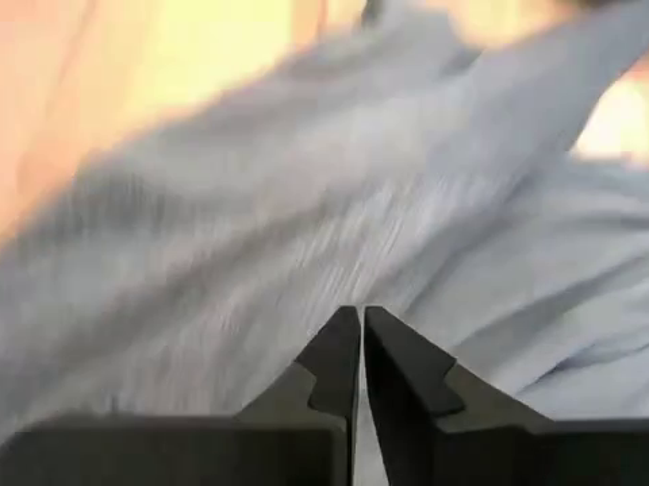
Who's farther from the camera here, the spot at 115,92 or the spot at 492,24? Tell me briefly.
That would be the spot at 492,24.

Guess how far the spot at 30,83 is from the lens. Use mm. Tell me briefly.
Looks like 165 millimetres.

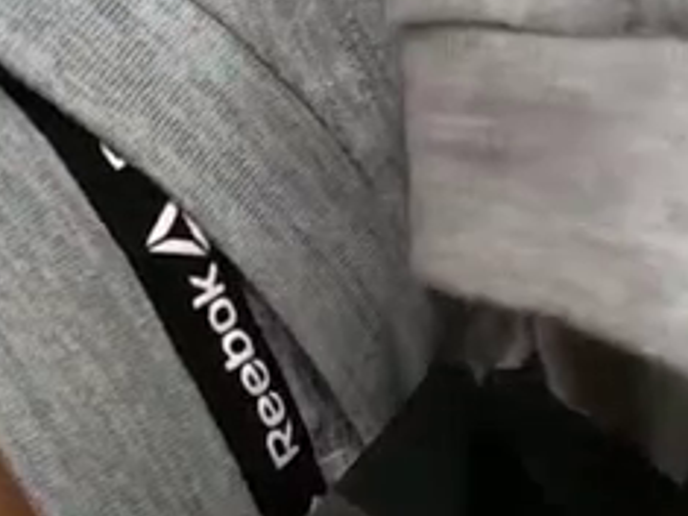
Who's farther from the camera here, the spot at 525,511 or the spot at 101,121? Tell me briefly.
That would be the spot at 101,121.

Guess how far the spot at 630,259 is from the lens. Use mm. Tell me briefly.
Looks like 101 millimetres.

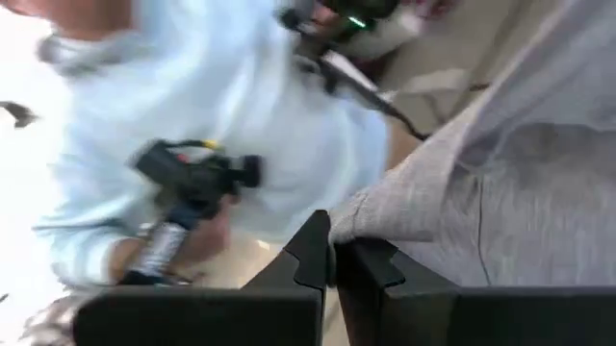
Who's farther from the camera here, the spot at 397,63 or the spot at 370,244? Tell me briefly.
That would be the spot at 397,63.

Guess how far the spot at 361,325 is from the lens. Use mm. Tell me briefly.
Looks like 72 millimetres.

